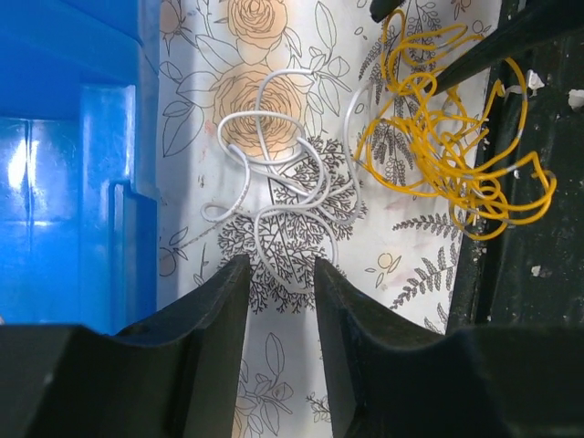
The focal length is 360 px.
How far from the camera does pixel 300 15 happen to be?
0.156 meters

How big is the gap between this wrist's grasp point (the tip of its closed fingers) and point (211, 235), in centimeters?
3.4

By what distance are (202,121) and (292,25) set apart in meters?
0.058

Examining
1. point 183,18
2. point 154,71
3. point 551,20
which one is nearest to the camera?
point 551,20

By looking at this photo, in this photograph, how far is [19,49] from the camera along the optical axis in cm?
7.4

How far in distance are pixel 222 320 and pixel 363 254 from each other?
10.2cm

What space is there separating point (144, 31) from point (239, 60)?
0.057m

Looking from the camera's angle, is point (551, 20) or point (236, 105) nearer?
point (551, 20)

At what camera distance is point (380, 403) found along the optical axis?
48mm

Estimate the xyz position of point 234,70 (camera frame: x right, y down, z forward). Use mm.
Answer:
(-22, -65, 154)

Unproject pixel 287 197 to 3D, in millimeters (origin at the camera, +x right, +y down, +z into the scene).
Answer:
(1, -11, 161)

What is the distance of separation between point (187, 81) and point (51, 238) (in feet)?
0.283

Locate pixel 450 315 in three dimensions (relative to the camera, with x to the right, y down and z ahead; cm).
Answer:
(8.6, 4.8, 18.5)

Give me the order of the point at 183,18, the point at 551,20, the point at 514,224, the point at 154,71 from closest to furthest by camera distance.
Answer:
the point at 551,20 < the point at 154,71 < the point at 183,18 < the point at 514,224

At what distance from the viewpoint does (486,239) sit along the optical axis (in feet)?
0.613

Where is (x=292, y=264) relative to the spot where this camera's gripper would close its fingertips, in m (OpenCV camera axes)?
(0.005, 0.001, 0.014)

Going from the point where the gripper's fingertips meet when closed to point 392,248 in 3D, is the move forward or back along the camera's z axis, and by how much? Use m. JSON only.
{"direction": "forward", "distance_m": 0.021}

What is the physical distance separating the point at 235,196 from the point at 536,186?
0.507ft

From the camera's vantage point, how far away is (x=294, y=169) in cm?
16.1

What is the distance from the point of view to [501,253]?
0.609ft

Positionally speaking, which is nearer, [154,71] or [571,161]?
[154,71]

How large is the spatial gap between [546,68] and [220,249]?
18.6 centimetres

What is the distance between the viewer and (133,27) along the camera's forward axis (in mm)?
95

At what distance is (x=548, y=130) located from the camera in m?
0.182

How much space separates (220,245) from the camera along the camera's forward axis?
0.158 metres

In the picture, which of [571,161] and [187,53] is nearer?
[187,53]

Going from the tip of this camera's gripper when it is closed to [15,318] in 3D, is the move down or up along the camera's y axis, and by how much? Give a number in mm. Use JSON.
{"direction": "down", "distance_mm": 21}
